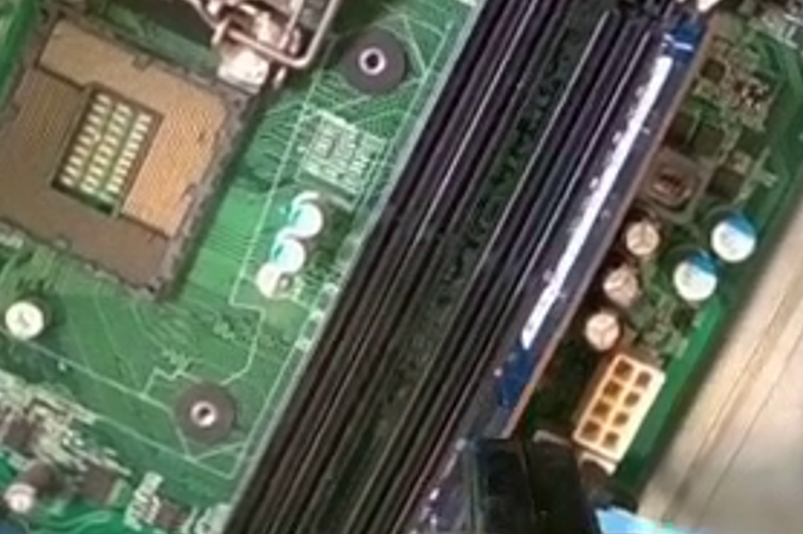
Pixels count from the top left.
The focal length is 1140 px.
The processor socket has a depth from the camera of 0.21 metres.
The real-world width of the processor socket is close to 0.04 metres.
Measured point to point, the ram at (622, 171) and the processor socket at (108, 139) are 0.10 metres apart.
